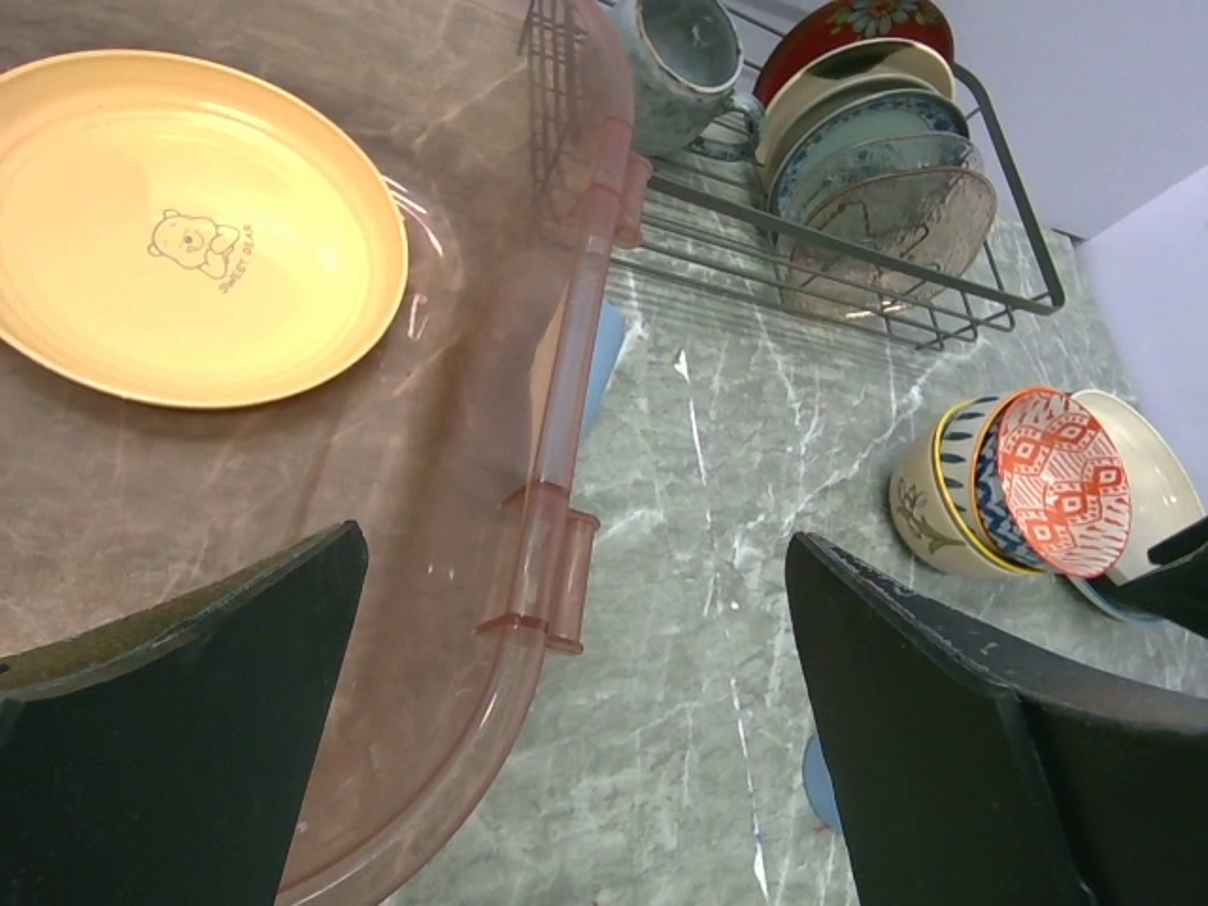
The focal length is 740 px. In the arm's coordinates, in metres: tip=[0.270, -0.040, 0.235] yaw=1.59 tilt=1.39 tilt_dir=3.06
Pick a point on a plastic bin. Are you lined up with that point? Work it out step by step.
Plastic bin: pixel (569, 406)
Spot straight below the gripper: (361, 704)
Gap right in the picture ≈ 0.025 m
Gap up in the picture ≈ 0.076 m
Picture right, in the arm's axes = (cos(yaw), sin(yaw)) = (cos(1.59), sin(1.59)) = (-0.019, 1.000)
Picture up, in the arm's axes = (-sin(yaw), cos(yaw)) = (-1.000, -0.019)
Move = gap right × picture right + gap up × picture up = 0.025 × (-0.019, 1.000) + 0.076 × (-1.000, -0.019) = (-0.076, 0.024) m
Goal = tip + move = (0.270, -0.040) + (-0.076, 0.024) = (0.194, -0.016) m
Length of the move = √((-0.076)² + 0.024²) = 0.080 m
Lined up (within 0.02 m)? 0.080 ≥ 0.02, so no
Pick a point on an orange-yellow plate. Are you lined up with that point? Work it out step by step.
Orange-yellow plate: pixel (187, 227)
Spot straight below the gripper: (361, 704)
Gap right in the picture ≈ -0.124 m
Gap up in the picture ≈ 0.217 m
Picture right, in the arm's axes = (cos(yaw), sin(yaw)) = (cos(1.59), sin(1.59)) = (-0.019, 1.000)
Picture up, in the arm's axes = (-sin(yaw), cos(yaw)) = (-1.000, -0.019)
Move = gap right × picture right + gap up × picture up = -0.124 × (-0.019, 1.000) + 0.217 × (-1.000, -0.019) = (-0.215, -0.128) m
Goal = tip + move = (0.270, -0.040) + (-0.215, -0.128) = (0.055, -0.168) m
Length of the move = √((-0.215)² + (-0.128)²) = 0.250 m
Lined up (within 0.02 m)? 0.250 ≥ 0.02, so no
